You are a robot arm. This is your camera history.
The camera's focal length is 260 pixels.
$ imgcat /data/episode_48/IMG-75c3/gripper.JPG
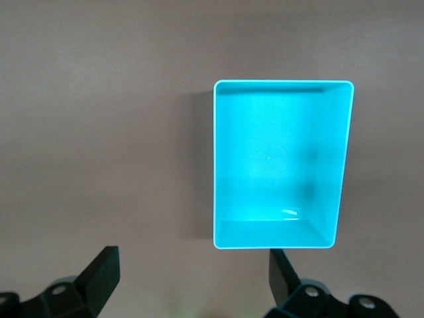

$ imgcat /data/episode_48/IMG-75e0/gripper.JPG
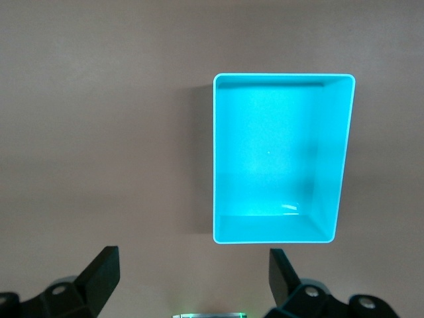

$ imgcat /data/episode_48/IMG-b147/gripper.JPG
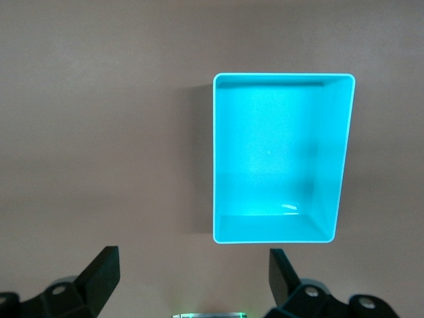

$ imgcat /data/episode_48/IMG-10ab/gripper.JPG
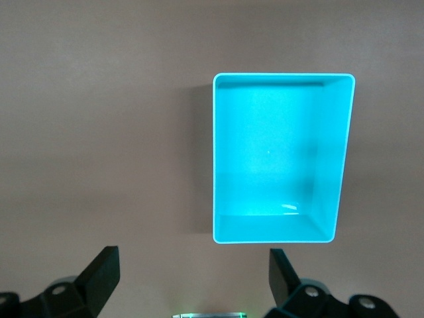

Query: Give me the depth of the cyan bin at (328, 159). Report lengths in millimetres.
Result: About 471 mm.
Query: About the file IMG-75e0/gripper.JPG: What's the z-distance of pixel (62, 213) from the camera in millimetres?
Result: About 540 mm.
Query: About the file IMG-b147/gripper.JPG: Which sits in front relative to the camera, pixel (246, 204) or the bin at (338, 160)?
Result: Should be the bin at (338, 160).
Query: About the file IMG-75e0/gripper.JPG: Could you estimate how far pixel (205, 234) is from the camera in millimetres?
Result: Depth: 551 mm.
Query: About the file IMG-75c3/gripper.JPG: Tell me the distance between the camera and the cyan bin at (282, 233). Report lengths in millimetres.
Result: Close to 498 mm.
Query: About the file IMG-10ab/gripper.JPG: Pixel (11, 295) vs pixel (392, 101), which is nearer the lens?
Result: Going with pixel (11, 295).
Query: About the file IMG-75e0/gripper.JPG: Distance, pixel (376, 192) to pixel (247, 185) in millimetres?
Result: It comes to 269 mm.
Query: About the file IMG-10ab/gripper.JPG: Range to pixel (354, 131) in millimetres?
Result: It's 497 mm away.
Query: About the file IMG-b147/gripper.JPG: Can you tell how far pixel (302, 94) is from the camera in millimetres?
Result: I'd estimate 482 mm.
